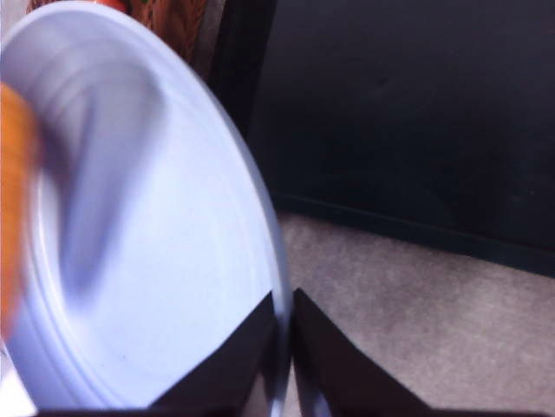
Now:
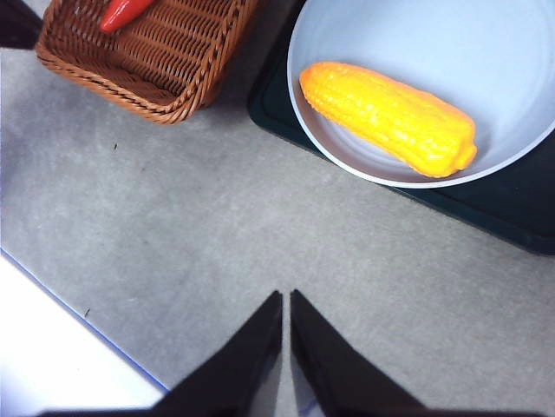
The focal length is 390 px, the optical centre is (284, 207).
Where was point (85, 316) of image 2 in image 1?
out of view
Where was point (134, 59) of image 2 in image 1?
hidden
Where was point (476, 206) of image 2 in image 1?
[481, 231]
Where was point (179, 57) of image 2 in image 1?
hidden
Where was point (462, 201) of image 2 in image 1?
[460, 228]
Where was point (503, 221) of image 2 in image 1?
[526, 246]
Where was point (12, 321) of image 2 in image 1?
out of view
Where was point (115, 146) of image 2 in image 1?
hidden
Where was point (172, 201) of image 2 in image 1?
hidden
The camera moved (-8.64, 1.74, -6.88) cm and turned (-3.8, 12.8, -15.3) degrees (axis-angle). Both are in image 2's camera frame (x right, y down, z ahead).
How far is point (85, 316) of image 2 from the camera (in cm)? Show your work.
Same point in image 1: out of view, so can't triangulate
Estimated depth ~ 36.2 cm
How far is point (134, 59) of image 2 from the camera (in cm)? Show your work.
Same point in image 1: hidden, so can't triangulate
Estimated depth ~ 37.8 cm
